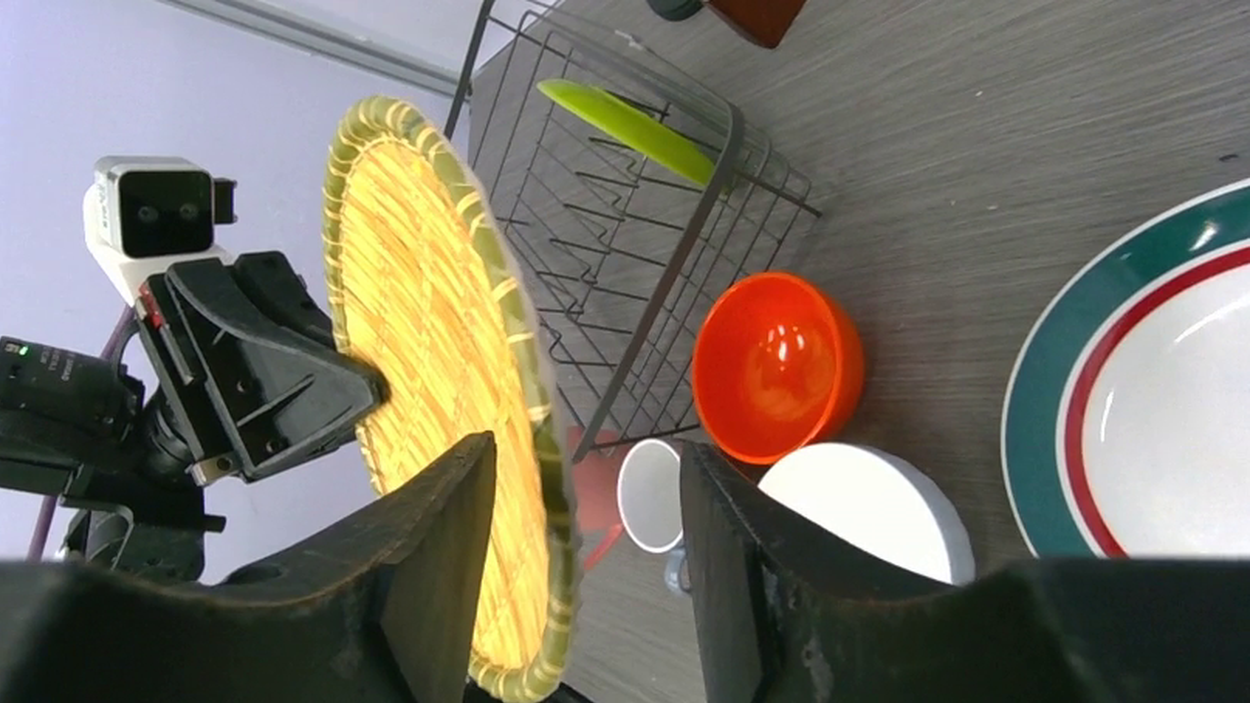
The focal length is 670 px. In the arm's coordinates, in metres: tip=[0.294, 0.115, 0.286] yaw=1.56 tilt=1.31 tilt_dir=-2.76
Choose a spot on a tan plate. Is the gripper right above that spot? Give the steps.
Tan plate: pixel (426, 293)
Going straight down, the gripper lands at: (1058, 485)
Gap right in the picture ≈ -0.068 m
Gap up in the picture ≈ 0.053 m
Picture right, in the arm's axes = (cos(yaw), sin(yaw)) = (cos(1.56), sin(1.56)) = (0.011, 1.000)
Picture up, in the arm's axes = (-sin(yaw), cos(yaw)) = (-1.000, 0.011)
Move = gap right × picture right + gap up × picture up = -0.068 × (0.011, 1.000) + 0.053 × (-1.000, 0.011) = (-0.054, -0.067) m
Target = tip + move = (0.294, 0.115) + (-0.054, -0.067) = (0.240, 0.048) m
Distance to move = √((-0.054)² + (-0.067)²) = 0.086 m
Lined up (within 0.02 m)? 0.086 ≥ 0.02, so no
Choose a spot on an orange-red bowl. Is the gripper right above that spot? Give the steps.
Orange-red bowl: pixel (778, 349)
Going straight down, the gripper lands at: (1058, 485)
Gap right in the picture ≈ -0.141 m
Gap up in the picture ≈ 0.090 m
Picture right, in the arm's axes = (cos(yaw), sin(yaw)) = (cos(1.56), sin(1.56)) = (0.011, 1.000)
Picture up, in the arm's axes = (-sin(yaw), cos(yaw)) = (-1.000, 0.011)
Move = gap right × picture right + gap up × picture up = -0.141 × (0.011, 1.000) + 0.090 × (-1.000, 0.011) = (-0.092, -0.140) m
Target = tip + move = (0.294, 0.115) + (-0.092, -0.140) = (0.202, -0.025) m
Distance to move = √((-0.092)² + (-0.140)²) = 0.168 m
Lined up (within 0.02 m)? 0.168 ≥ 0.02, so no
